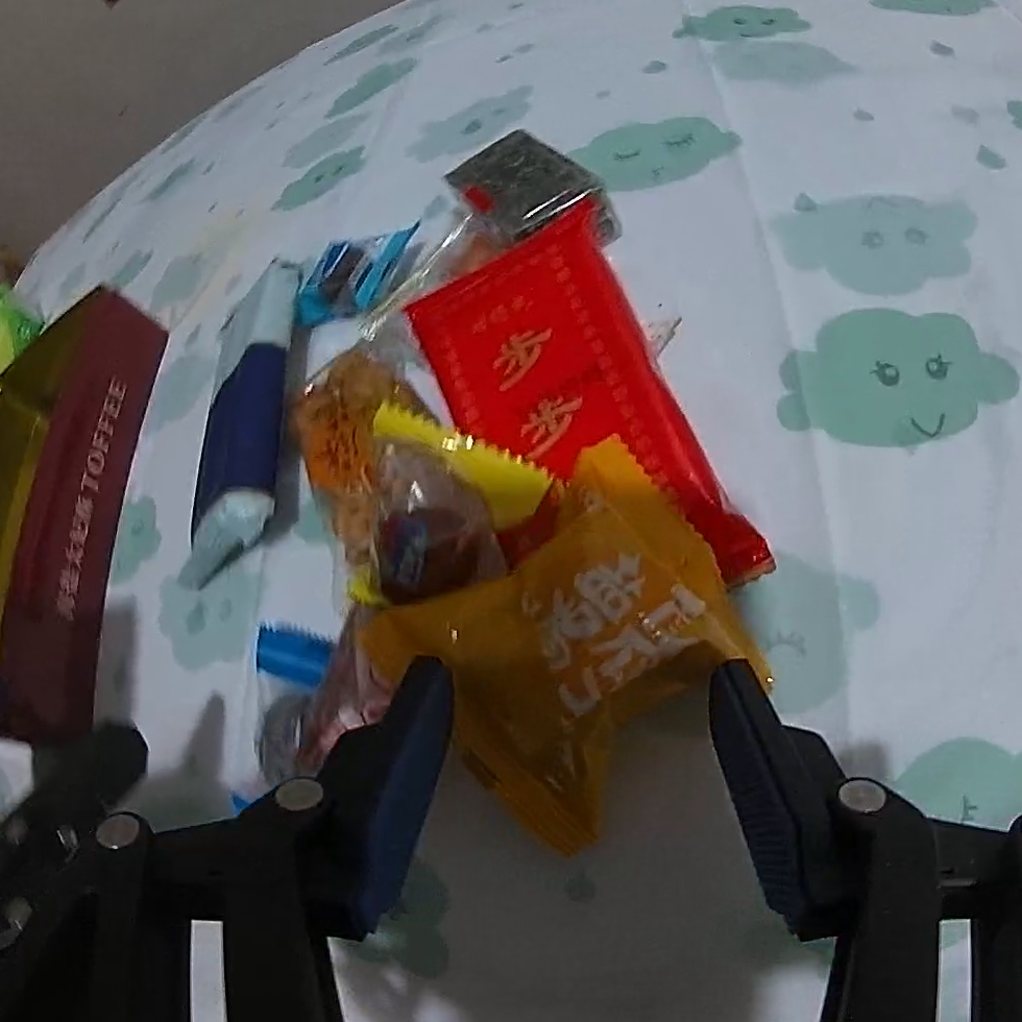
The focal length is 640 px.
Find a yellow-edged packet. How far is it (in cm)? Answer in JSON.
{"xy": [622, 615], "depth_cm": 11.7}
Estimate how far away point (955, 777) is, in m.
0.111
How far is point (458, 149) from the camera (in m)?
0.260
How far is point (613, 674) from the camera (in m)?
0.115
